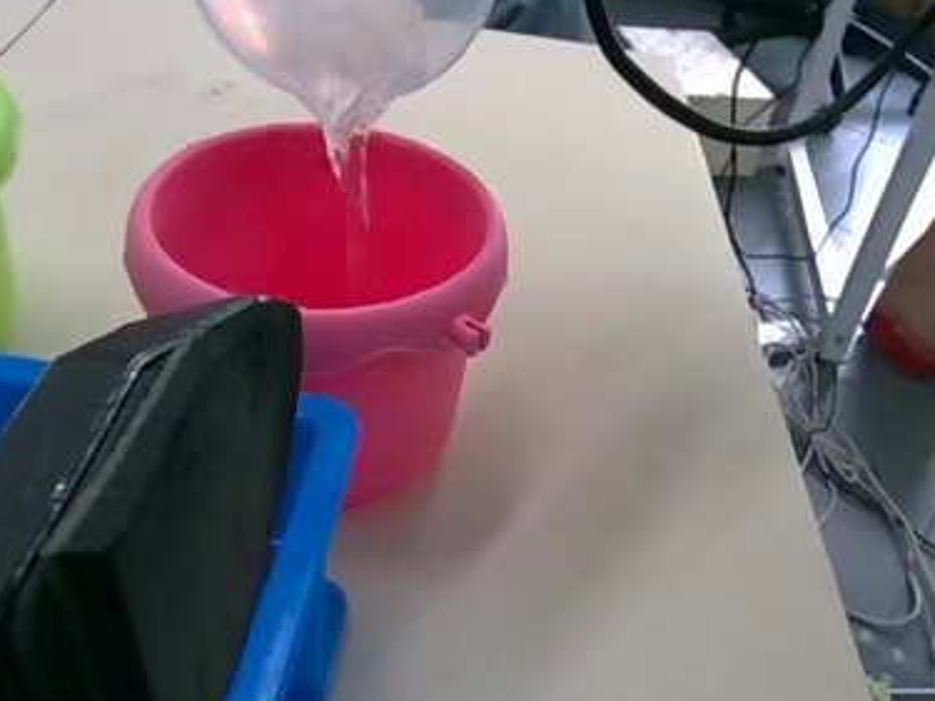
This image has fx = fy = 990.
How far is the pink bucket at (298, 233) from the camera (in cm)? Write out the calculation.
Actual size ≈ 11.0 cm
Edge pixels: (204, 143), (460, 387)
Apparent size = √((460 − 204)² + (387 − 143)²) = 354 px
Distance from the camera = focal length × actual size / apparent size = 990 × 11.0 / 354 = 30.8 cm
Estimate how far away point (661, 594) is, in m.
0.324
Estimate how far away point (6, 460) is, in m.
0.063
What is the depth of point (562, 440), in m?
0.376
